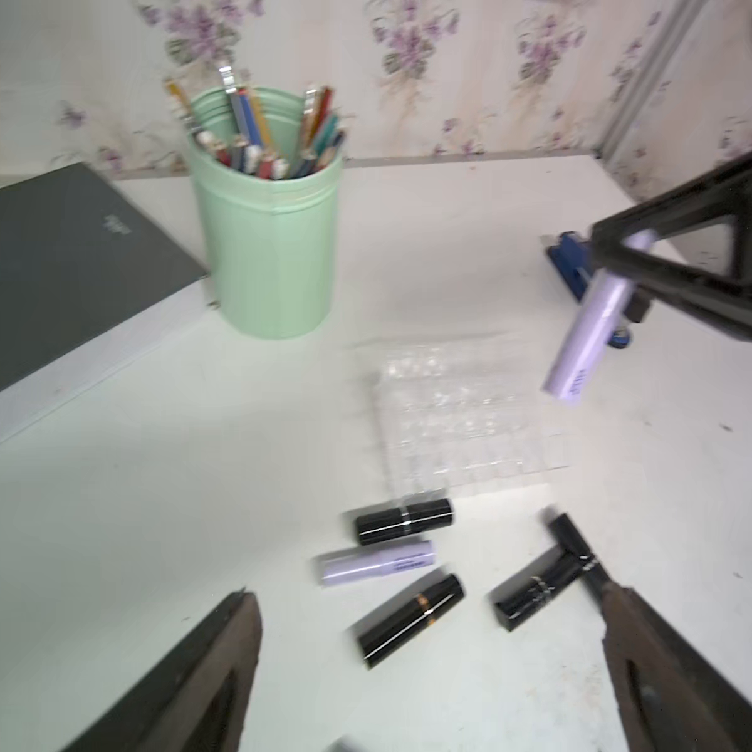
If the lilac tube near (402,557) were pushed sideways until it fit snugly against the grey book, which way would it travel in the photo, right or left?
[A] right
[B] left
B
Turned a quarter turn counterclockwise, would the grey book sit above the lilac tube in the picture?
[A] no
[B] yes
A
With y pointing up, when moving the mouse from the grey book to the lilac tube, is the vertical offset negative or positive?
[A] negative
[B] positive
A
